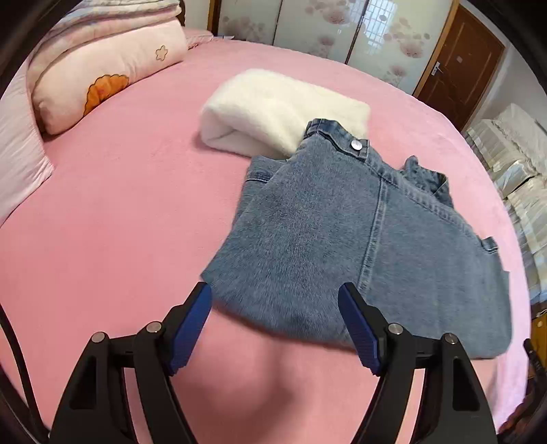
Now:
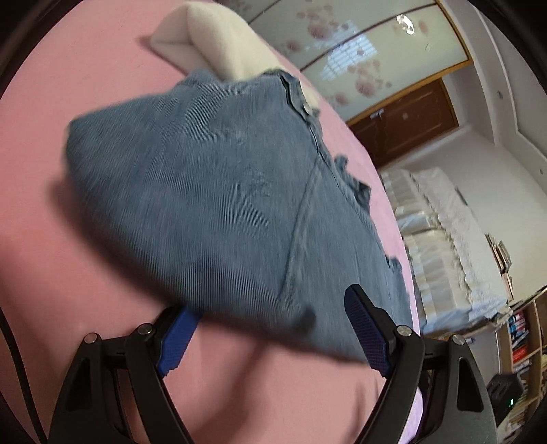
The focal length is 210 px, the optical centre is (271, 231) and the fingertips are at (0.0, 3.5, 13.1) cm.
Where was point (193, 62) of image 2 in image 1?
[248, 145]
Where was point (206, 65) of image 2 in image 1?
[259, 144]
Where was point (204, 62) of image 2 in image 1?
[256, 141]
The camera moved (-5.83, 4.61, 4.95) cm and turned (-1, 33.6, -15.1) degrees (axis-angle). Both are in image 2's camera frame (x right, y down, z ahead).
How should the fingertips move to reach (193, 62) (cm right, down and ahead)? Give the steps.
In image 1: (248, 145)
Lens distortion: too large to triangulate
Depth by eye ≈ 16.7 cm
Right of the camera ≈ -8.9 cm
Down from the camera ≈ -19.1 cm
From the fingertips = (right, down, depth) - fingertips = (-8.9, -19.1, 16.7) - (0.0, 3.5, 13.1) = (-8.9, -22.6, 3.6) cm
Would the fingertips close on that exact spot? no
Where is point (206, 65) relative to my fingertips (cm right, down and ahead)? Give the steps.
In image 1: (259, 144)
Lens distortion: too large to triangulate
Depth by eye ≈ 17.4 cm
Right of the camera ≈ -7.4 cm
Down from the camera ≈ -18.8 cm
From the fingertips = (right, down, depth) - fingertips = (-7.4, -18.8, 17.4) - (0.0, 3.5, 13.1) = (-7.4, -22.3, 4.3) cm
Would the fingertips close on that exact spot? no
